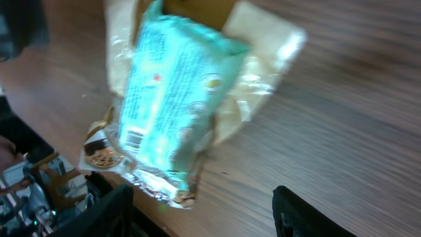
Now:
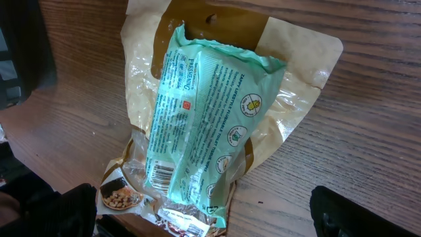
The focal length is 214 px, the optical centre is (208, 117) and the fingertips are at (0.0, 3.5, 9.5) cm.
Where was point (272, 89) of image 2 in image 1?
[233, 70]
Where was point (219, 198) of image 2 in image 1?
[182, 164]
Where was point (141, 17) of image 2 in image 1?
out of view
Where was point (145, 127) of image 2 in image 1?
[124, 94]
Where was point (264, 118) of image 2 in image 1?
[227, 96]
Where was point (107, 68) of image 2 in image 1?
[95, 33]
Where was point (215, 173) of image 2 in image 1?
[175, 141]
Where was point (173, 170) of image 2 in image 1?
[142, 136]
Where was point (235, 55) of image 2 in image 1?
[202, 35]
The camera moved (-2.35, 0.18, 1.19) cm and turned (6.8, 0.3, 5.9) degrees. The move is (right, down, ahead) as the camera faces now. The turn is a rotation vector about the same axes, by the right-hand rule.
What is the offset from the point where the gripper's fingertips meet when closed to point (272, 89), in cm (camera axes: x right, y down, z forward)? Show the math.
Match in image 1: (233, 70)
Lens distortion: small
With the camera's turn undone = (233, 70) rotated by (-6.8, -0.3, -5.9) degrees = (228, 94)
Shift in x = 228 − 272 = -44 px
Pixels from centre = 228 − 208 = 20 px
Depth = (focal length × move right − pixels from centre × move ahead) ÷ shift = (214 × (-2.35) − 20 × 1.19) ÷ (-44) = (-502.9 − 23.8) ÷ (-44) = -526.7 ÷ (-44) = 12.0 cm
Right of the camera = (x − centre x) × depth ÷ focal length = (272 − 208) × 12.0 ÷ 214 = 3.6 cm
Down from the camera = (y − centre y) × depth ÷ focal length = (89 − 117) × 12.0 ÷ 214 = -1.6 cm
From the fingertips = (right, down, depth) − fingertips = (3.6, -1.6, 12.0) − (0.0, 3.5, 9.5) = (3.6, -5.1, 2.5) cm
Between the fingers? no
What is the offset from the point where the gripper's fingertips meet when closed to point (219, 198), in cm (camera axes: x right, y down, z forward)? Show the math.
Match in image 1: (182, 164)
Lens distortion: small
With the camera's turn undone = (182, 164) rotated by (-6.8, -0.3, -5.9) degrees = (186, 194)
Shift in x = 186 − 219 = -33 px
Pixels from centre = 186 − 208 = -22 px
Depth = (focal length × move right − pixels from centre × move ahead) ÷ shift = (214 × (-2.35) − (-22) × 1.19) ÷ (-33) = (-502.9 − (-26.18)) ÷ (-33) = -476.72 ÷ (-33) = 14.4 cm
Right of the camera = (x − centre x) × depth ÷ focal length = (219 − 208) × 14.4 ÷ 214 = 0.7 cm
Down from the camera = (y − centre y) × depth ÷ focal length = (198 − 117) × 14.4 ÷ 214 = 5.5 cm
From the fingertips = (right, down, depth) − fingertips = (0.7, 5.5, 14.4) − (0.0, 3.5, 9.5) = (0.7, 2.0, 4.9) cm
Between the fingers? no
